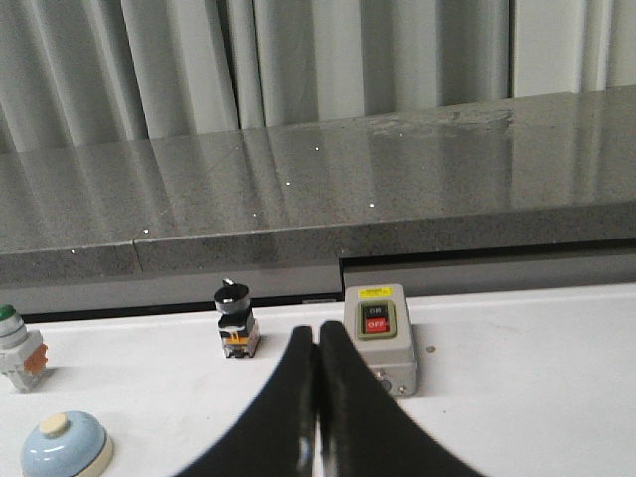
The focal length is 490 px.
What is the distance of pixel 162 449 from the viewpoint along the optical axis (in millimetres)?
387

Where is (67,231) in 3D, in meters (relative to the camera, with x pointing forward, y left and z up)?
(0.599, 0.301, -0.005)

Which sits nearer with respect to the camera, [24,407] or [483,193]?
[24,407]

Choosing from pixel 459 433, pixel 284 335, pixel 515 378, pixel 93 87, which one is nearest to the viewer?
pixel 459 433

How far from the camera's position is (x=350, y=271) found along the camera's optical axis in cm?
55.4

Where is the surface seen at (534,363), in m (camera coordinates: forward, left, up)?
(0.421, -0.187, -0.116)

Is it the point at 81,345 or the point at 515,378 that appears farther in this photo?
the point at 81,345

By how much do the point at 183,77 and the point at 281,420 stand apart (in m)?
1.136

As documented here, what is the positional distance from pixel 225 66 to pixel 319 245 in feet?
2.298

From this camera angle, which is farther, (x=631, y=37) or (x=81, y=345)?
(x=631, y=37)

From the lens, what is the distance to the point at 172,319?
56.0 cm

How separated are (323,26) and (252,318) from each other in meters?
0.782

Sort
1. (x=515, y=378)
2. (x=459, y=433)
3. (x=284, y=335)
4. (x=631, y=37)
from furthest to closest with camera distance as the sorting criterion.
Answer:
(x=631, y=37)
(x=284, y=335)
(x=515, y=378)
(x=459, y=433)

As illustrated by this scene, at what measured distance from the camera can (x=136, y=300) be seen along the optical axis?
57.9cm

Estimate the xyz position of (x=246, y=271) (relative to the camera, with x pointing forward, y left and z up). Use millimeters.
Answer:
(551, 76, -51)

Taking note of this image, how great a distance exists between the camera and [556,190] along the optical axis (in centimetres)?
52.2

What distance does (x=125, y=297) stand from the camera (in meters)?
0.577

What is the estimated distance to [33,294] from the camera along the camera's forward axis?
1.919ft

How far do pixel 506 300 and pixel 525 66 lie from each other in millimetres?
693

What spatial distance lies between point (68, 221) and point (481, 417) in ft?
1.767

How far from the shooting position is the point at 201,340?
516mm

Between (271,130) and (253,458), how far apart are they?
3.364ft

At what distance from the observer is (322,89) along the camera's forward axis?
1.121 meters
